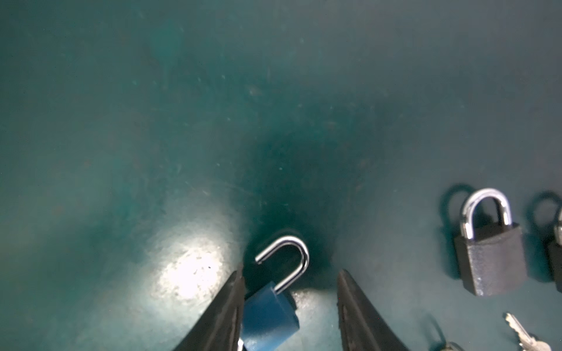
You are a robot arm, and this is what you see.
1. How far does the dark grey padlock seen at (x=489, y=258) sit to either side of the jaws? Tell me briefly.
Estimate: 10.2cm to the right.
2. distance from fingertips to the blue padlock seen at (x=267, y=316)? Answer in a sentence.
The gap is 1.8cm.
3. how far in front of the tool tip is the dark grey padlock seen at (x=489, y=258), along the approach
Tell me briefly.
0.8cm more.
